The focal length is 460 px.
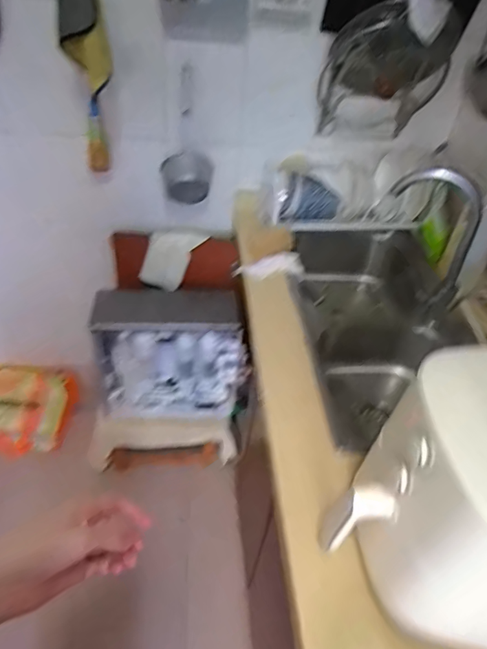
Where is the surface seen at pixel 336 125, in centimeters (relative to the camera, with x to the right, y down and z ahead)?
(23.6, -50.6, 115.1)

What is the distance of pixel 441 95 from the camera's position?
1.101 m

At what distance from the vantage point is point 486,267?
1024mm

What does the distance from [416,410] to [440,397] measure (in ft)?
0.099

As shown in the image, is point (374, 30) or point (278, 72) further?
point (278, 72)

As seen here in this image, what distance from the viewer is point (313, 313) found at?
3.482 feet

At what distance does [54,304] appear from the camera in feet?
5.768

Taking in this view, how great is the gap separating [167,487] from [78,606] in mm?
365

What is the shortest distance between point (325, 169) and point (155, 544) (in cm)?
116.4

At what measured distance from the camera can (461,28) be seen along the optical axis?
39.24 inches

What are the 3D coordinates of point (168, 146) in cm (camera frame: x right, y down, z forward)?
(-19.0, -45.3, 115.8)

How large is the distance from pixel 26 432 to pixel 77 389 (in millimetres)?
216

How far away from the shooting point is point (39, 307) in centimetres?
174.1

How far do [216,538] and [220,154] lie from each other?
1084mm

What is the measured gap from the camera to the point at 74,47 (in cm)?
87.5

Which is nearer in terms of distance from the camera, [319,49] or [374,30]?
[374,30]

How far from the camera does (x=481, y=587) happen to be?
467 millimetres

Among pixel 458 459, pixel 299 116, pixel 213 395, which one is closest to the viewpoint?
pixel 458 459

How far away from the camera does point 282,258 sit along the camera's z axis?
3.618ft

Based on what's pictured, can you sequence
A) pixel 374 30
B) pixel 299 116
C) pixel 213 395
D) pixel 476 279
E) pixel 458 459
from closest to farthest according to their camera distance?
pixel 458 459 < pixel 374 30 < pixel 476 279 < pixel 299 116 < pixel 213 395

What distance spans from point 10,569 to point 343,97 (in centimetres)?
110.6

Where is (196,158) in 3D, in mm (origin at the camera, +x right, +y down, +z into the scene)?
(-121, -429, 1174)
